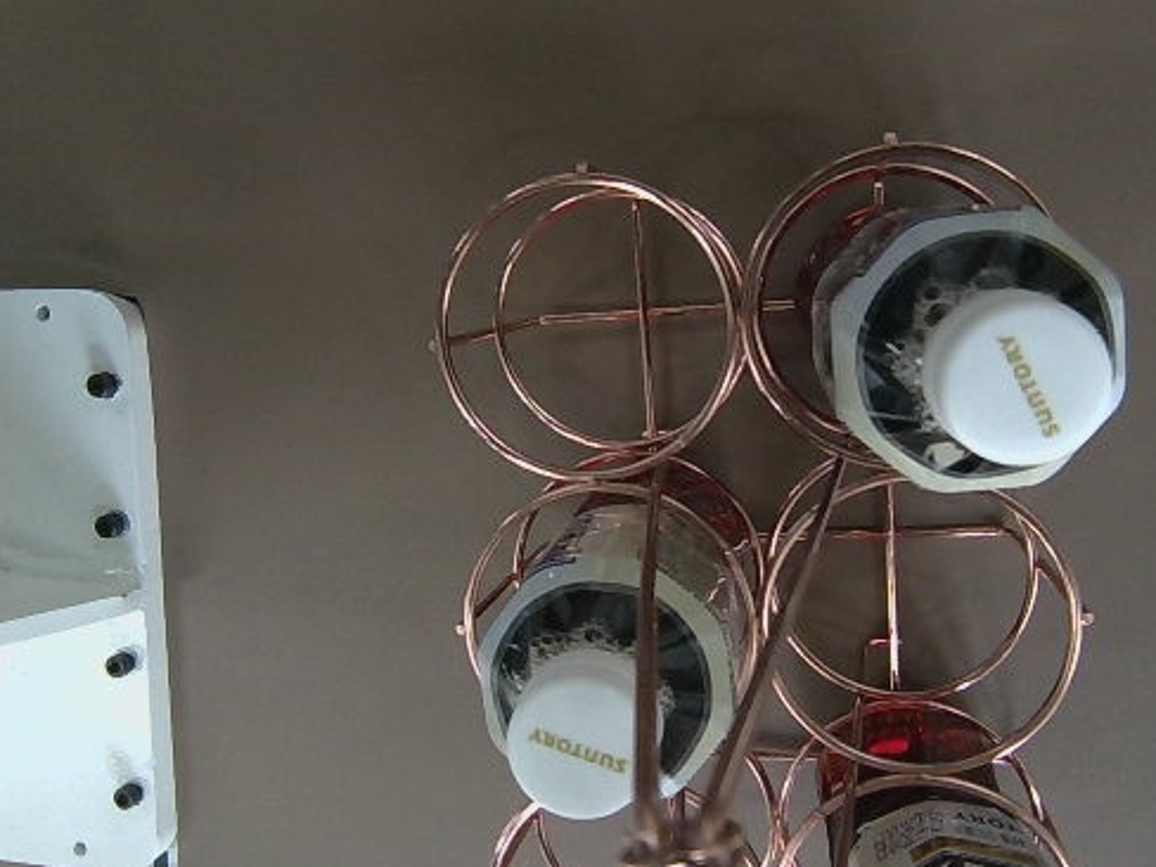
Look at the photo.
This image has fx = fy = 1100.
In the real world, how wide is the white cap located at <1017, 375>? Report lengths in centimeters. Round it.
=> 4 centimeters
